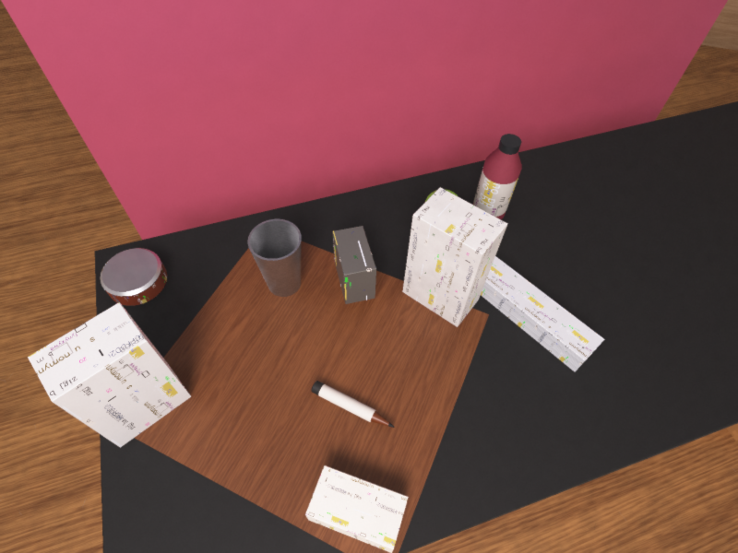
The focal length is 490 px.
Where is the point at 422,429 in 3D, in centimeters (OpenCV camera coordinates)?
(6.8, 19.3, 61.2)

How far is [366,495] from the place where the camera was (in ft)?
1.745

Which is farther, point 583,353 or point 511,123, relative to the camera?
point 511,123

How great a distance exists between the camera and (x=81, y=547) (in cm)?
123.4

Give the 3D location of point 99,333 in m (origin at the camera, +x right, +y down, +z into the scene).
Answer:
(-0.279, 0.059, 0.502)

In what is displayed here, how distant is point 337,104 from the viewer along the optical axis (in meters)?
1.015

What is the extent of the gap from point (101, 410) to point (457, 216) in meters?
0.452

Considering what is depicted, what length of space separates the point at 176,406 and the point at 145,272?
204 millimetres

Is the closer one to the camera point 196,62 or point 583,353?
point 583,353

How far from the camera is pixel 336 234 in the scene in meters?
0.690

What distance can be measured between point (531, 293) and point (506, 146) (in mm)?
213

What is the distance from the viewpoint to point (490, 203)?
2.535ft

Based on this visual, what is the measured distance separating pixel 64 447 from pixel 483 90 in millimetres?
1466

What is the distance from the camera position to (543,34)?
1.044 meters

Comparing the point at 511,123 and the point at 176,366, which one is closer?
the point at 176,366

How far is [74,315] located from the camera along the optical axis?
5.278 feet

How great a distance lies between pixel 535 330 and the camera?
0.673 m
